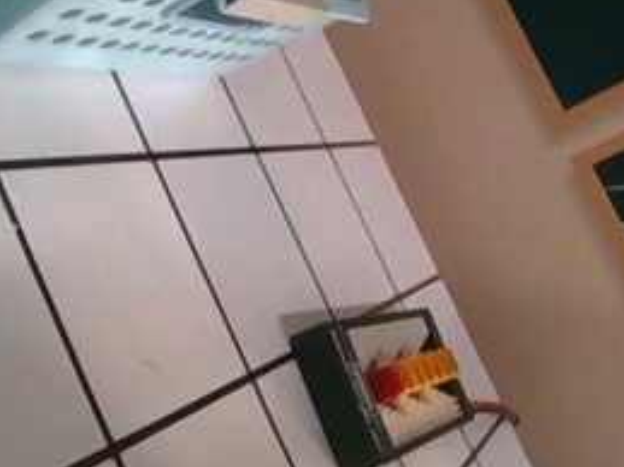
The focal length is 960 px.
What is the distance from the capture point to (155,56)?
0.40 metres

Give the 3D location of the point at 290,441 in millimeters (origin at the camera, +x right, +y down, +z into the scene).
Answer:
(-10, 86, 392)

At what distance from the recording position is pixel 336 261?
514 millimetres

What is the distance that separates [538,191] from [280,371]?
34.7 centimetres

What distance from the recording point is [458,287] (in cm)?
72.1

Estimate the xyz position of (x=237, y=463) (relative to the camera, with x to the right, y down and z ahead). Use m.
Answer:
(-0.028, 0.085, 0.352)

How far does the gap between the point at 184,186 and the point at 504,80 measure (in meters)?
0.36

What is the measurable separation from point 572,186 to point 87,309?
45.7 centimetres

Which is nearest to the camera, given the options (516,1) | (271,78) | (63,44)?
(63,44)

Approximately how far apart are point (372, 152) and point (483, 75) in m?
0.12

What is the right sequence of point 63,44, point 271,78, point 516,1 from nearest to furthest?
point 63,44, point 271,78, point 516,1

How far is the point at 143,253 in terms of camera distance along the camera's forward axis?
35.8cm

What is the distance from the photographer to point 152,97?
418mm

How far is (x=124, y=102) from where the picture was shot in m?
0.39

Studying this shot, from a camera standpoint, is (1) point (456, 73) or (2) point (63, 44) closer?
(2) point (63, 44)

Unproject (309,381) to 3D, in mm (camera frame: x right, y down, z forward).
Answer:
(-2, 66, 424)

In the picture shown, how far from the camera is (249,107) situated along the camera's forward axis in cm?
50.3

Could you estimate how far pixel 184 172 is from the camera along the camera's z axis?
1.355 feet

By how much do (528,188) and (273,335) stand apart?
0.34 meters

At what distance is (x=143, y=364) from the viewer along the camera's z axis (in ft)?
1.07

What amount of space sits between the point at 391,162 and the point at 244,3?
404 millimetres

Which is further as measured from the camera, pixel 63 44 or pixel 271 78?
pixel 271 78

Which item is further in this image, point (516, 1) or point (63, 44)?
point (516, 1)
